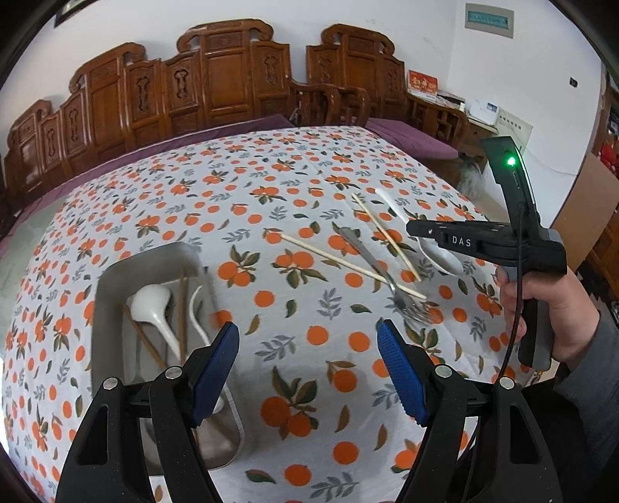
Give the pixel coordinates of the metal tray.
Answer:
(104, 286)

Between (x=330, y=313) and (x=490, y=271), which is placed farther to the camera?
(x=490, y=271)

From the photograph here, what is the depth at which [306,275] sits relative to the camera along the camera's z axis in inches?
10.53

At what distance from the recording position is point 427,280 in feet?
0.886

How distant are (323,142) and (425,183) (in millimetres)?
283

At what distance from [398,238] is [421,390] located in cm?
27.6

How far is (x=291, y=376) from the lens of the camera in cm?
19.0

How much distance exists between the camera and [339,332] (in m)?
0.221

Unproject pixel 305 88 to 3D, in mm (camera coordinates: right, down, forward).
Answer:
(-17, -758, 829)

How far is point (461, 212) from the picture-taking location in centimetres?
38.7

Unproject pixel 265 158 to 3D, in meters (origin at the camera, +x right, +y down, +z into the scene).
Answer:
(-0.094, -0.228, 0.478)

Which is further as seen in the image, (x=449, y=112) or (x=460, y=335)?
(x=449, y=112)

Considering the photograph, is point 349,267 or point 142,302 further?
point 349,267

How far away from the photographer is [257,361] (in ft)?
0.647

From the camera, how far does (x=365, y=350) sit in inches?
8.24

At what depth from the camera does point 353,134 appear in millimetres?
636

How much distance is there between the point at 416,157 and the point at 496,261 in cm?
95.5

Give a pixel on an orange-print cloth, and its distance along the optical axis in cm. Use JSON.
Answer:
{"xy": [270, 194], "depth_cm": 37.6}

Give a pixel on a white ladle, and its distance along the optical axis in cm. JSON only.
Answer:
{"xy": [152, 310], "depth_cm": 19.9}

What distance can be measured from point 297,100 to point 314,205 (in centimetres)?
104.3
